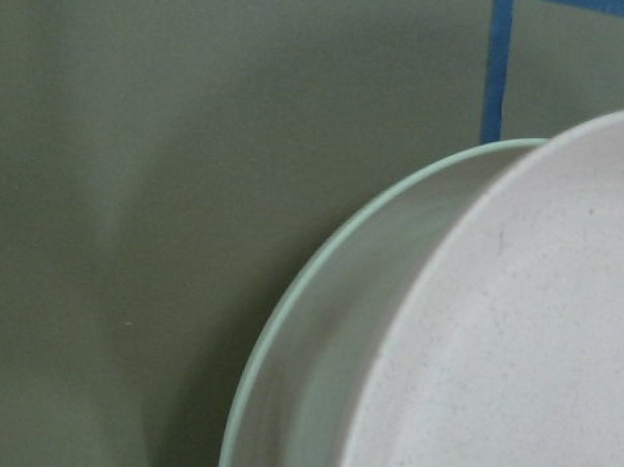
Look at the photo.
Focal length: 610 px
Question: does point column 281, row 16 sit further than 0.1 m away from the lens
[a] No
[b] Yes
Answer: b

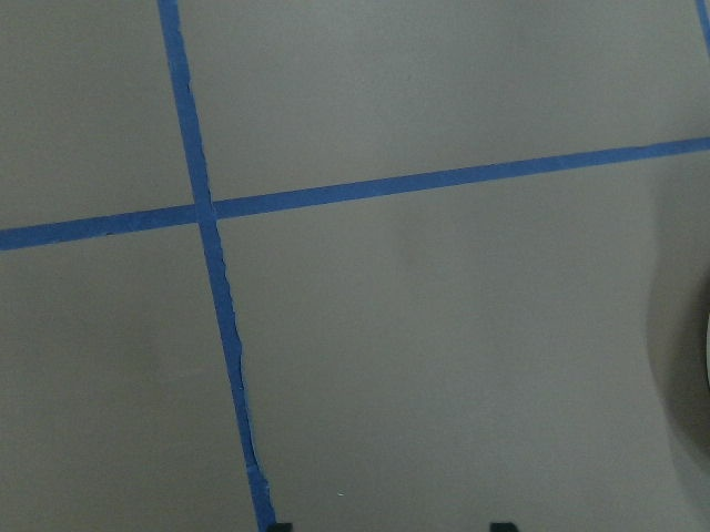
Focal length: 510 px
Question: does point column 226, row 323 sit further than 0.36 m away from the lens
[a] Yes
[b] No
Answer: b

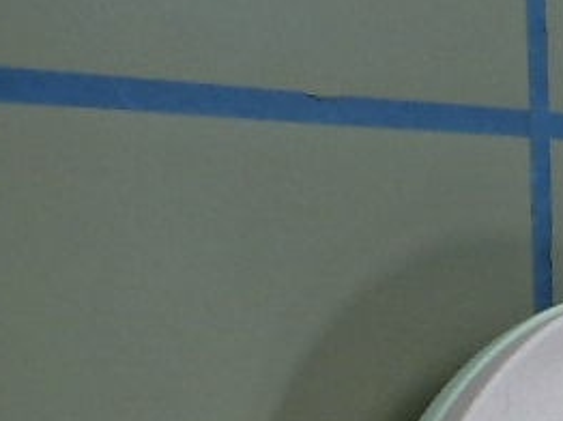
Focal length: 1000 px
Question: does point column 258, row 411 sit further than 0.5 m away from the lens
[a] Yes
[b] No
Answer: b

